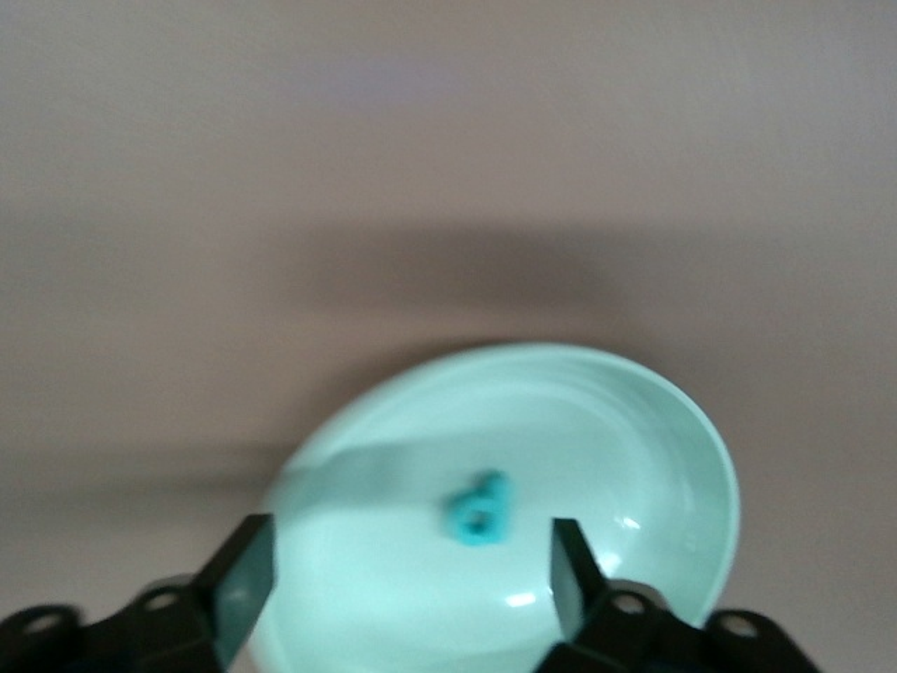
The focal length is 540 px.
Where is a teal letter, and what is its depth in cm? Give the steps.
Position in the image: (481, 512)
Edge pixels: (449, 508), (509, 508)
Apparent span = 509 - 449 = 60 px
Real span: about 2.5 cm
Distance = focal length * real span / apparent span = 540 * 2.5 / 60 = 22.5 cm
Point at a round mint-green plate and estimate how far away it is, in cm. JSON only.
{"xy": [658, 435], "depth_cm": 22.2}
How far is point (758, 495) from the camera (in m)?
0.260
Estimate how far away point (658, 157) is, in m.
0.197
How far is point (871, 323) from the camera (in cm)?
23.9
